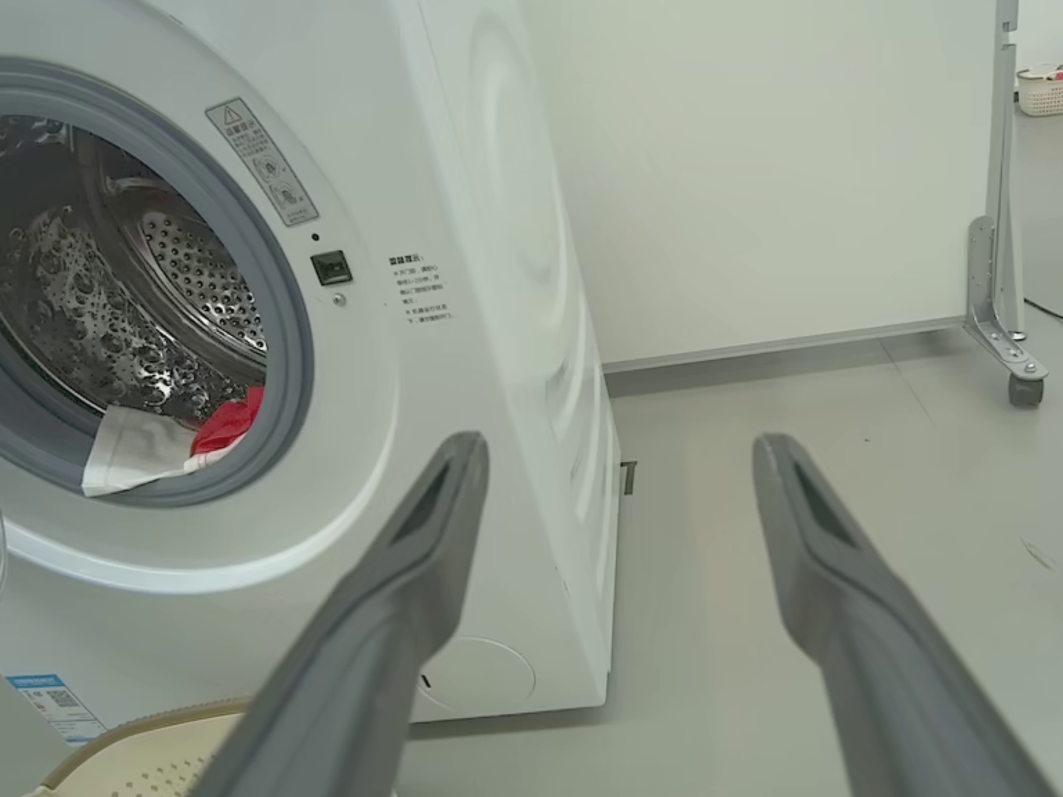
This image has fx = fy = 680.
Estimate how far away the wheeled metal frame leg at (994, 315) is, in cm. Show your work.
Physical size: about 25.8 cm
Opposite edges: (969, 237), (1025, 406)
Size in the image = sqrt((1025 - 969)^2 + (406 - 237)^2) = 178 px
Distance = focal length * physical size / size in the image = 680 * 25.8 / 178 = 98.6 cm
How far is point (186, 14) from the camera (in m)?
0.349
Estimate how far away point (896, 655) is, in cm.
7.5
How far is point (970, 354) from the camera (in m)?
1.099
